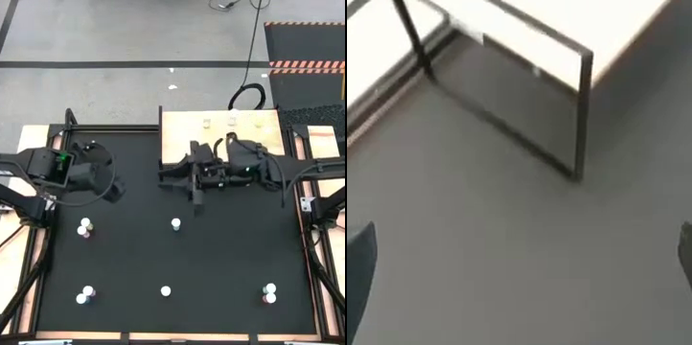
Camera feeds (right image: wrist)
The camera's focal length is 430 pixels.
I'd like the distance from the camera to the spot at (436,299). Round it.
37 centimetres
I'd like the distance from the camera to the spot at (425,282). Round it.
38 centimetres
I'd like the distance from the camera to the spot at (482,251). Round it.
39 centimetres
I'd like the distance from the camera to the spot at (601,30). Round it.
29 centimetres
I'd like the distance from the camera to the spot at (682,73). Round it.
44 centimetres
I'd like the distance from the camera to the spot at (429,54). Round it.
47 centimetres
